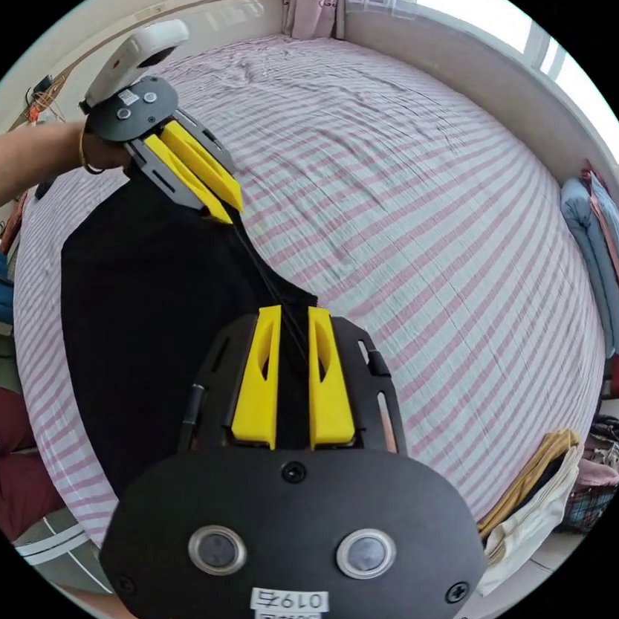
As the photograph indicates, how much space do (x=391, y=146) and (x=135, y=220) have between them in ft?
1.840

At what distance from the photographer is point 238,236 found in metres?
0.290

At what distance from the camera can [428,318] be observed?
276 millimetres

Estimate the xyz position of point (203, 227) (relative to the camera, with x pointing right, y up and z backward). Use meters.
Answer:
(-0.170, 0.134, -0.296)

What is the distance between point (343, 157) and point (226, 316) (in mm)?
367

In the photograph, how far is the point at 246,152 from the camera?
354mm

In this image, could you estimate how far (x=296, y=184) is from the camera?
32.6cm

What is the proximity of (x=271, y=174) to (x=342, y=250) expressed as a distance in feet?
0.663

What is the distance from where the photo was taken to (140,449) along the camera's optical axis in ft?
0.652

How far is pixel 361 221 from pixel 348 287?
0.116m

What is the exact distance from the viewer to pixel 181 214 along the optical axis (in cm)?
30.3

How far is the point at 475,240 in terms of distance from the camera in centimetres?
31.2

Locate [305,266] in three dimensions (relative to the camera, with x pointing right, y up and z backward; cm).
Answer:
(-0.6, 6.1, -28.9)

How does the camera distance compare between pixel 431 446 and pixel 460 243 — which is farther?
pixel 460 243

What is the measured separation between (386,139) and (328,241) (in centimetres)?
32.3

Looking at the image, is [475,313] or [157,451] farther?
[475,313]

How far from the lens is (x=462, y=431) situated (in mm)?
239

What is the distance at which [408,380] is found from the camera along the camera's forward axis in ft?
0.843

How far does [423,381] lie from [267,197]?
1.231 ft

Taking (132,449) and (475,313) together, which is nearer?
(132,449)

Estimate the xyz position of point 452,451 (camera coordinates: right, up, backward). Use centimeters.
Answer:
(22.4, -21.6, -23.2)
